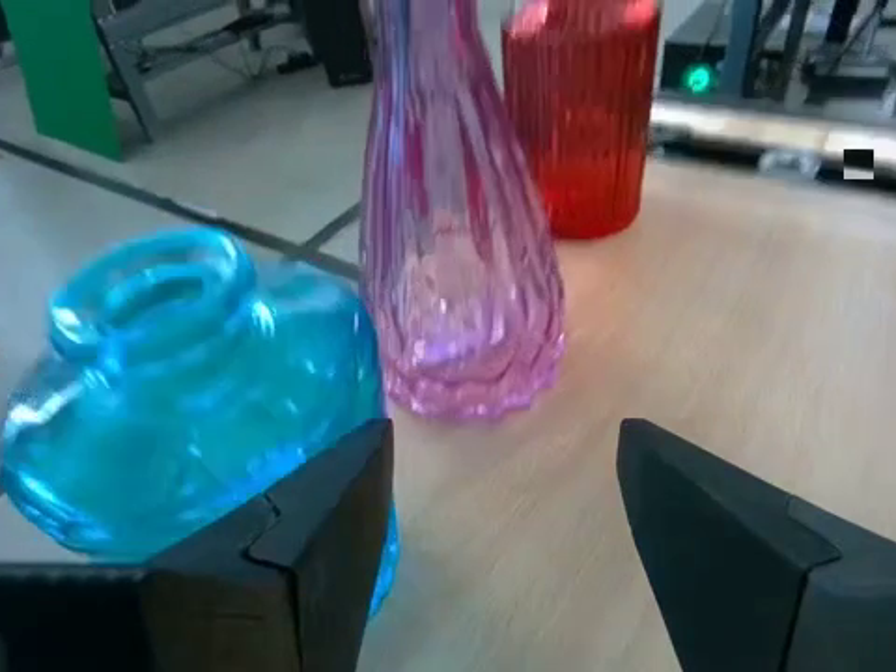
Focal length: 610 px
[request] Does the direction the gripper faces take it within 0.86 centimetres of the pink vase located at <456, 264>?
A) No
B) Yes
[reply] A
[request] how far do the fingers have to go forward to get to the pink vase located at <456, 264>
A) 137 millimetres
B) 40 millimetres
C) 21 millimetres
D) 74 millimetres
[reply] D
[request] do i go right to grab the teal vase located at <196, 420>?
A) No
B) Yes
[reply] A
